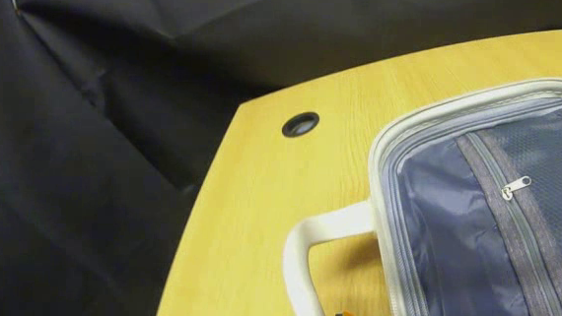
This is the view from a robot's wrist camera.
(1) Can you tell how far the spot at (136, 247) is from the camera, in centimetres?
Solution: about 50.1 cm
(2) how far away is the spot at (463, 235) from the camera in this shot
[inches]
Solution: about 6.1 in
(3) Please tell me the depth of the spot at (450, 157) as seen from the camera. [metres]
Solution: about 0.194 m
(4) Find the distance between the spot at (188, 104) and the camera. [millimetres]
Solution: about 527 mm
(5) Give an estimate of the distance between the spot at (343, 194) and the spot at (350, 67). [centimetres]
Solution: about 28.1 cm
